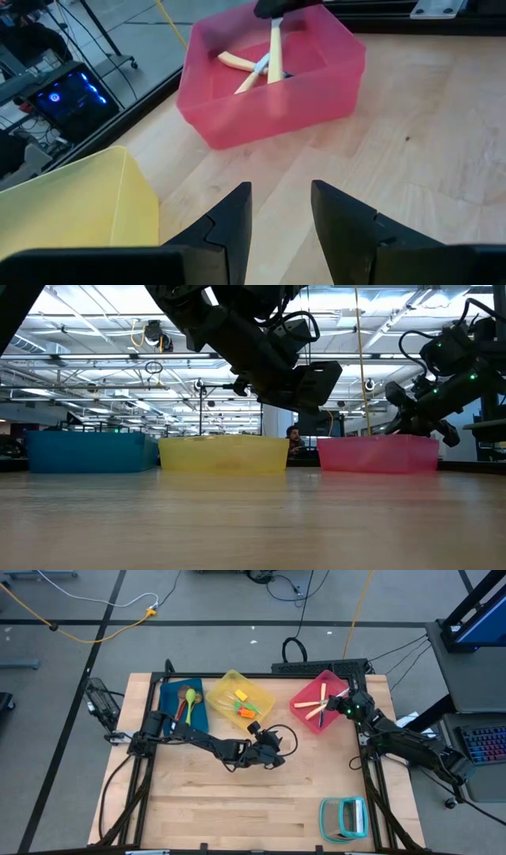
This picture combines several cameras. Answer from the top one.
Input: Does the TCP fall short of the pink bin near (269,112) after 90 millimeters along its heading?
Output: Yes
